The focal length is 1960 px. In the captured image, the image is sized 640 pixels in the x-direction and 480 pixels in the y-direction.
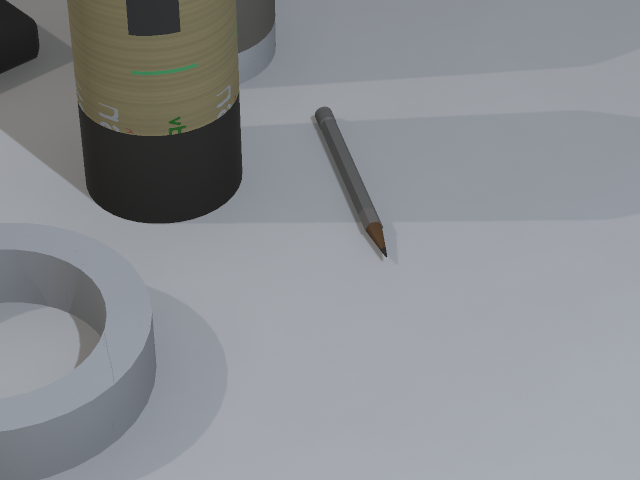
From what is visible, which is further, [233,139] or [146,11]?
[233,139]

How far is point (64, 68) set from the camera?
2.652ft

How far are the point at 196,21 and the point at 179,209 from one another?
7.9 centimetres

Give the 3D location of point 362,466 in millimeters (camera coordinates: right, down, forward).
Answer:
(14, 73, 627)

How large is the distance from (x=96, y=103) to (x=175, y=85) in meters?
0.032

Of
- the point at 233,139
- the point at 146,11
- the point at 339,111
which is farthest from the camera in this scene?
the point at 339,111

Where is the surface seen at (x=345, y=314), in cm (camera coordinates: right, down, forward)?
(0.9, 2.6, 68.5)

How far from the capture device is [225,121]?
0.715 meters

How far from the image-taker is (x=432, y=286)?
0.697 meters

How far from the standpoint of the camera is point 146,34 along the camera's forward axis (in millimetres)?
675

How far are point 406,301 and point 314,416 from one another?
0.067 metres

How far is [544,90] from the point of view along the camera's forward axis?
0.793 meters

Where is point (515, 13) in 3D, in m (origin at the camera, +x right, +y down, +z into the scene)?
(0.084, -0.097, 0.839)

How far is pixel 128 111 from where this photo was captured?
69.6 cm

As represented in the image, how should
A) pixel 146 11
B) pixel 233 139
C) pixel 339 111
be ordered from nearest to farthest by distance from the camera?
pixel 146 11, pixel 233 139, pixel 339 111

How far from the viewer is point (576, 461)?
628mm

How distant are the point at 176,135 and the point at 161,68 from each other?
3.0cm

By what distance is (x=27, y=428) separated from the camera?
60.9 centimetres

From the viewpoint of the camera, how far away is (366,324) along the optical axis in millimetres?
681

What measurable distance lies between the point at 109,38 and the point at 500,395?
182 millimetres

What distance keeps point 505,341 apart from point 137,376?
0.129 meters

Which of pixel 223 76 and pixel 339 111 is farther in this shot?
pixel 339 111
